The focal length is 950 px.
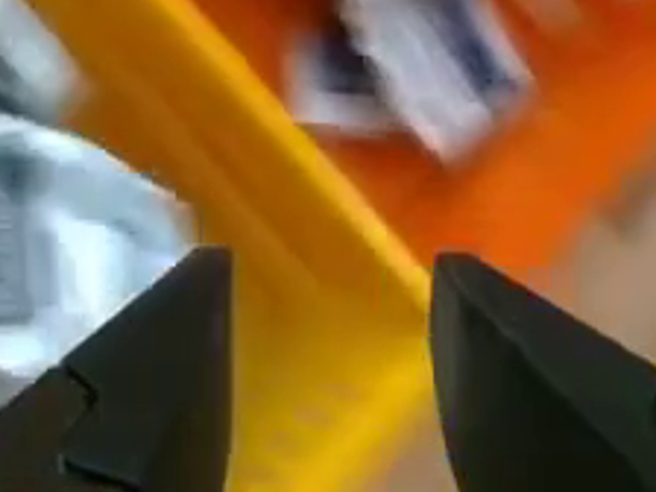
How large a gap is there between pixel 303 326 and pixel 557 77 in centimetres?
10.1

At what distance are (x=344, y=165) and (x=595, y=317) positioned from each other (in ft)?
0.27

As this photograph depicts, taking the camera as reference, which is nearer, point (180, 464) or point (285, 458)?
point (180, 464)

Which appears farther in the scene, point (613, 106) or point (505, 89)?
point (505, 89)

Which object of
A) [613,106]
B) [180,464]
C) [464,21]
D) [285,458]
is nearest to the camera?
[180,464]

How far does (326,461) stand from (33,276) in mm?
58

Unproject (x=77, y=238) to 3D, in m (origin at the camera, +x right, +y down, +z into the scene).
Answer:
(-0.042, -0.001, 0.158)

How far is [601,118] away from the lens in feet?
0.69

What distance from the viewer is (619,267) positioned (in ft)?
0.86

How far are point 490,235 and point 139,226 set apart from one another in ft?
0.24

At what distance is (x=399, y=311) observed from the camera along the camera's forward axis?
0.17 meters

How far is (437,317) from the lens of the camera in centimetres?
10.4

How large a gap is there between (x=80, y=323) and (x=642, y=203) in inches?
6.81

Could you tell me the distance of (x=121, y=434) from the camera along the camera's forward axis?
66mm

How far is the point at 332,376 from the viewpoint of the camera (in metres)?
0.18

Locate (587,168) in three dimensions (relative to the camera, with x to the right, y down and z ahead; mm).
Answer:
(52, -16, 197)

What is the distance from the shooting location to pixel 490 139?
0.24 m

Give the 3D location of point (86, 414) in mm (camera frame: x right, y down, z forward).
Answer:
(-17, 12, 68)

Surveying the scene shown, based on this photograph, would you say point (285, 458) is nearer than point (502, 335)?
No

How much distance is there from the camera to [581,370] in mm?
78

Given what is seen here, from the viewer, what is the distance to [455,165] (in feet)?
0.77

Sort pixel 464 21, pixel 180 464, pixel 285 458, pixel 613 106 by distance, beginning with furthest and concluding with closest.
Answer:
pixel 464 21 → pixel 613 106 → pixel 285 458 → pixel 180 464

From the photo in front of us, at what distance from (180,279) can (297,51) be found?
134 millimetres
